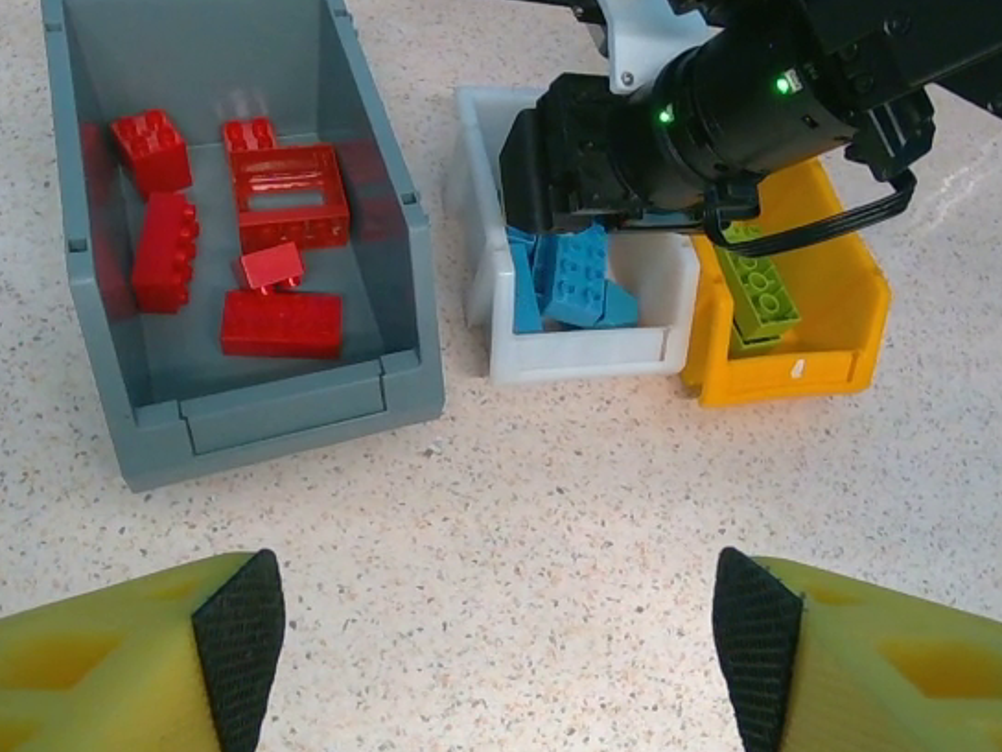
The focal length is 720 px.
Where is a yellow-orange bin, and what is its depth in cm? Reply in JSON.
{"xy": [822, 332], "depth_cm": 47.0}
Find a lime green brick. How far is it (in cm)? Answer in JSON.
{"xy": [752, 282], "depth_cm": 45.3}
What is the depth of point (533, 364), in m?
0.40
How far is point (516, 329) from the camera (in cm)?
41.0
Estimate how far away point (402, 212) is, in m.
0.34
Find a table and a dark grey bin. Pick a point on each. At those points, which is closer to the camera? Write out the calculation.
Table: pixel (546, 498), depth ≈ 39.9 cm
Dark grey bin: pixel (76, 220), depth ≈ 29.6 cm
Comparison: 29.6 < 39.9
Closer to the camera: dark grey bin
